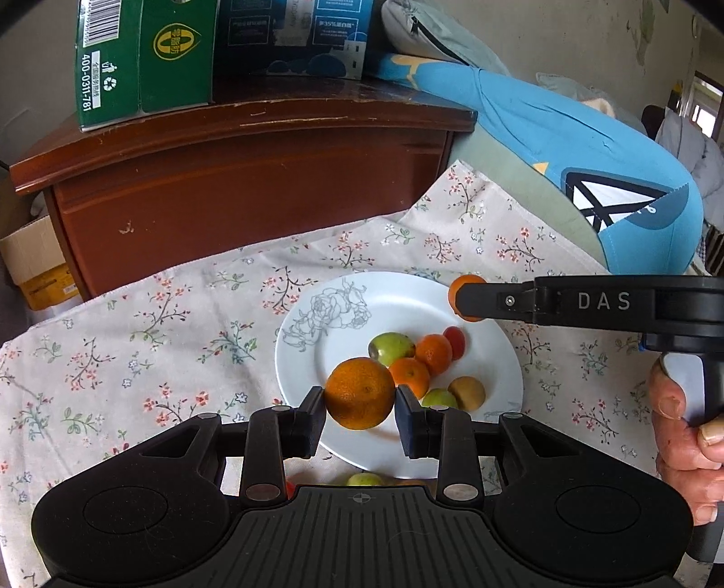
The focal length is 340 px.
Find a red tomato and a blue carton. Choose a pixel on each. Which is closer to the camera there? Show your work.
Red tomato: at (454, 341), depth ≈ 27.6 cm
Blue carton: at (294, 32), depth ≈ 36.7 cm
Compare the depths: 27.6 < 36.7
Answer: red tomato
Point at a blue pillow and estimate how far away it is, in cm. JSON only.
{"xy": [588, 149], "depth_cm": 25.4}
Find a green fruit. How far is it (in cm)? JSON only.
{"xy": [364, 478], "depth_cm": 18.3}
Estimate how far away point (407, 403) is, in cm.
12.5
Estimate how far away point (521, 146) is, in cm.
31.7
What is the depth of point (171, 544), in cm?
4.0
